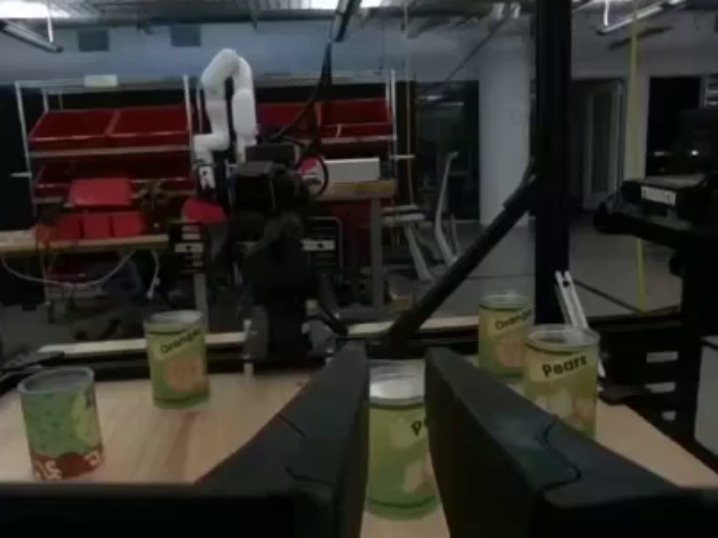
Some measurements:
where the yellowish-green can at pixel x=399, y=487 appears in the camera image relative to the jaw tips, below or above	below
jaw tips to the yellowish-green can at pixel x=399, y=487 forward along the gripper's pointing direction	26cm
